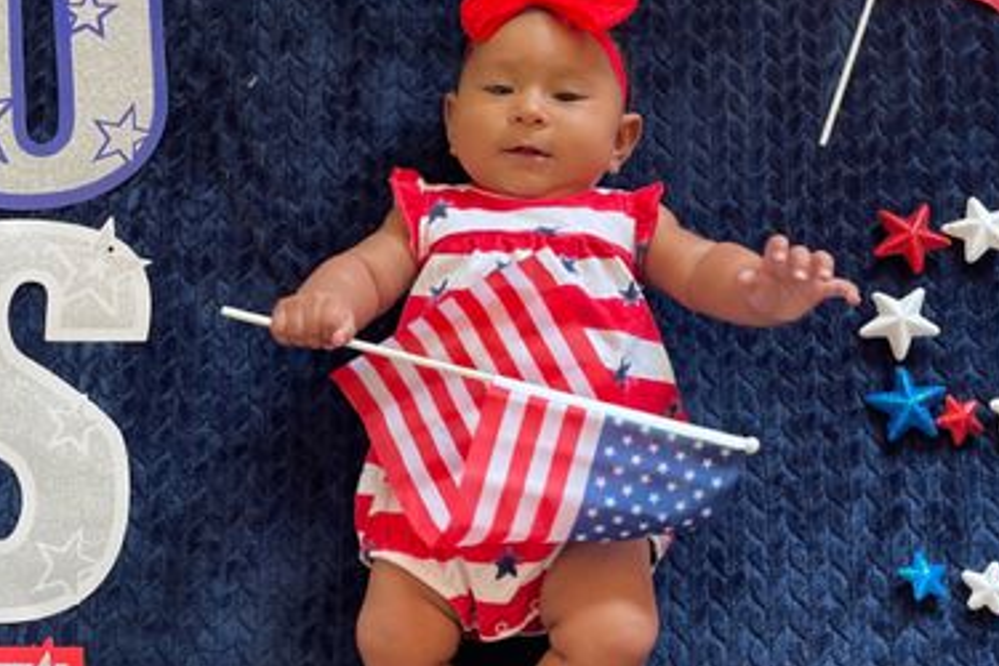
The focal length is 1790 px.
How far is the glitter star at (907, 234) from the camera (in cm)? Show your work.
Endpoints: (875, 245), (949, 245)
Actual span ≈ 5.6 cm
Span in pixels = 949 - 875 = 74 px
Distance = focal length * actual span / span in pixels = 1790 * 5.6 / 74 = 135.5 cm
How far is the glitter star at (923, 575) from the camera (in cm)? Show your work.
Endpoints: (921, 551), (921, 605)
Actual span ≈ 3.9 cm
Span in pixels = 605 - 551 = 54 px
Distance = focal length * actual span / span in pixels = 1790 * 3.9 / 54 = 129.3 cm
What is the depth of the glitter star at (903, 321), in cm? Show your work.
Endpoints: (858, 331), (939, 331)
Actual span ≈ 6.1 cm
Span in pixels = 939 - 858 = 81 px
Distance = focal length * actual span / span in pixels = 1790 * 6.1 / 81 = 134.8 cm
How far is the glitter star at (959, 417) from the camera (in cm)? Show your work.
Endpoints: (958, 398), (958, 447)
Actual span ≈ 3.7 cm
Span in pixels = 447 - 398 = 49 px
Distance = focal length * actual span / span in pixels = 1790 * 3.7 / 49 = 135.2 cm
